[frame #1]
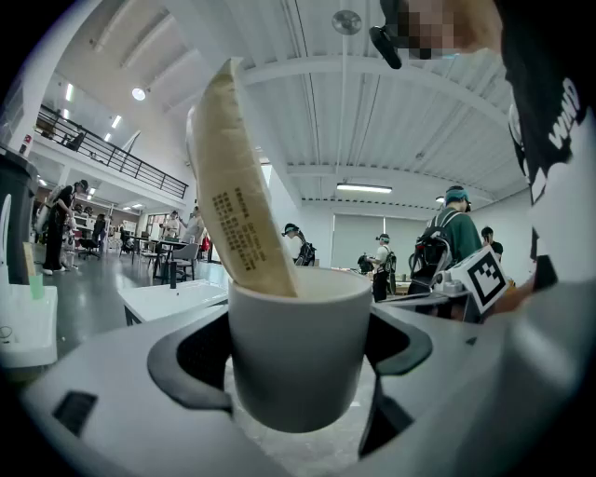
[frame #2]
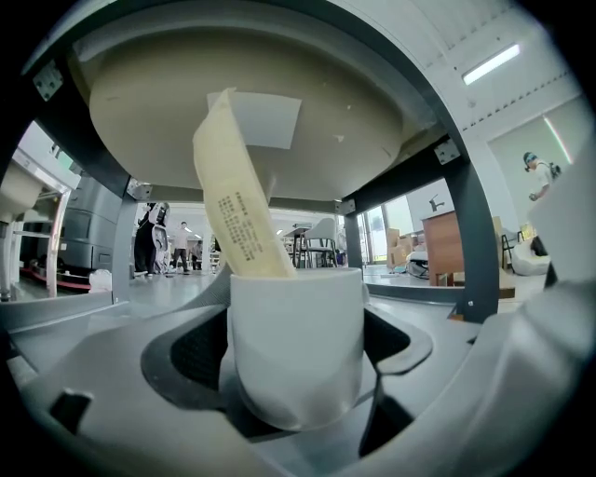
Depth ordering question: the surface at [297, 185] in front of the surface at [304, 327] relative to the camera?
no

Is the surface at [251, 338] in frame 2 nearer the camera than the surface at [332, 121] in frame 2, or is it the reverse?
the surface at [251, 338] in frame 2

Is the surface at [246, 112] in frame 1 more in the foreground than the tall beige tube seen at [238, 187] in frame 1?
no

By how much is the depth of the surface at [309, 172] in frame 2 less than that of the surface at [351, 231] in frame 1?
4.30 m

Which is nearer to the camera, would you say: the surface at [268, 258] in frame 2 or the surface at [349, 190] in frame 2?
the surface at [268, 258] in frame 2

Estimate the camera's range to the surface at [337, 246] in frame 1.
4.52 m

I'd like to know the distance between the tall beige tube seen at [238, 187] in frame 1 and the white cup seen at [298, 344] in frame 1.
0.07 m

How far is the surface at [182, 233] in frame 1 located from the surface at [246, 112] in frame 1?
6.07 m

